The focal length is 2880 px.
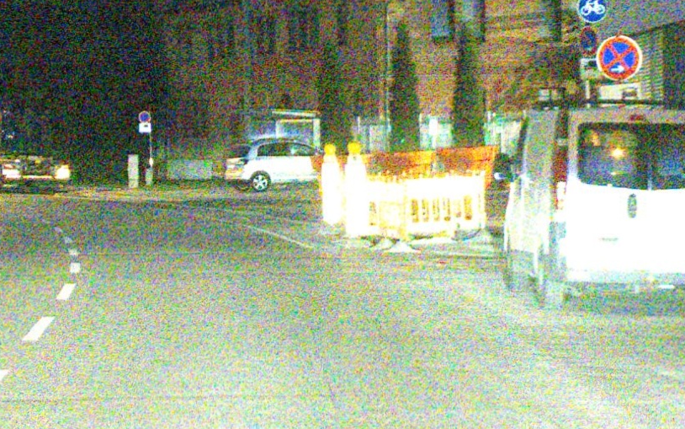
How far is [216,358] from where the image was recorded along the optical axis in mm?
21438

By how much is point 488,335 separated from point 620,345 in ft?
5.19

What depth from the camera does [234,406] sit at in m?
17.5

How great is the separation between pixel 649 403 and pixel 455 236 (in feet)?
88.4

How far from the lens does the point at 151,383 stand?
759 inches

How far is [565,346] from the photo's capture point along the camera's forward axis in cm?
2337

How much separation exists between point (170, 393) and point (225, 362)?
2398 mm

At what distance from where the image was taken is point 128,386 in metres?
19.1

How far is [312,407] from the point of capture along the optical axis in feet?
57.7

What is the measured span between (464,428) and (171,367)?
477cm

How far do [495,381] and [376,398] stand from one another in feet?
5.54

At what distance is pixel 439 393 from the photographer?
738 inches

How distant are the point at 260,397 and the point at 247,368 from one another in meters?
2.48

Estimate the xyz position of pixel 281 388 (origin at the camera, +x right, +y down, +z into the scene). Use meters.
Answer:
(-0.40, 1.13, 18.97)

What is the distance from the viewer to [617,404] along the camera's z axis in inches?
711

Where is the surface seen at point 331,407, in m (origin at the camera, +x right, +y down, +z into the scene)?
(-0.06, 1.17, 17.65)

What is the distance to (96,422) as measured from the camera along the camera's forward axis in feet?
54.1

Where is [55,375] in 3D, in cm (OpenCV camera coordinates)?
(-199, 111, 1995)
